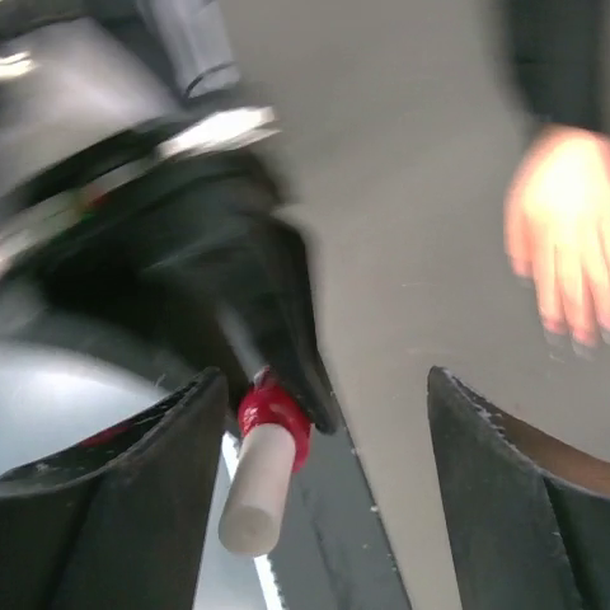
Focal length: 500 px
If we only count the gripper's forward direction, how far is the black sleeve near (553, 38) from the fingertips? 35.9 centimetres.
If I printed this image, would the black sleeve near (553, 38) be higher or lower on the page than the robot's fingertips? Higher.
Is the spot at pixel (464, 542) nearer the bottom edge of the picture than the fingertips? Yes.
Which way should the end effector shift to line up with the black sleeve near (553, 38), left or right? Right.
